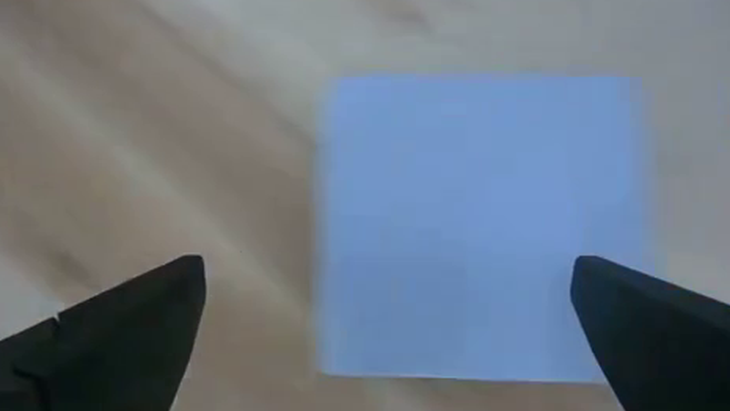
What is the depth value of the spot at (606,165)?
13.0 centimeters.
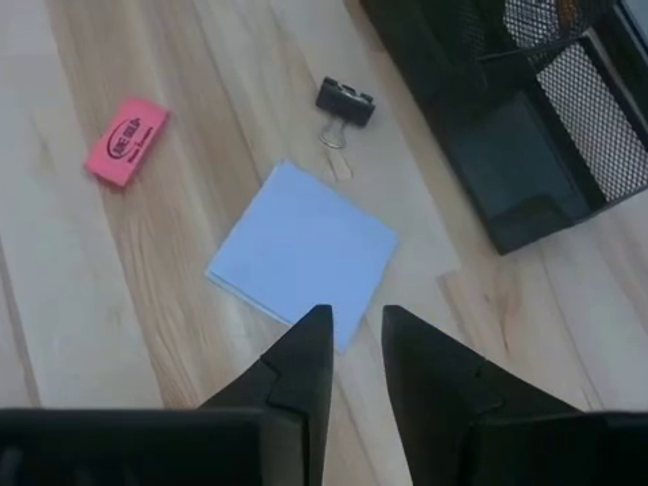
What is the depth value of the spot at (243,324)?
20.8 centimeters.
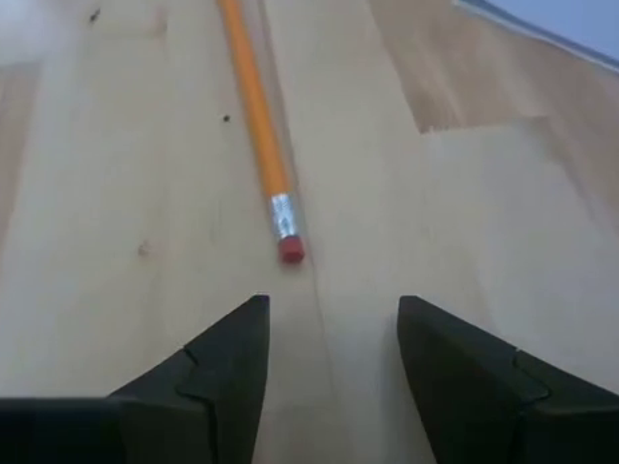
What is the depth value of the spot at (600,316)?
11.6 centimeters.
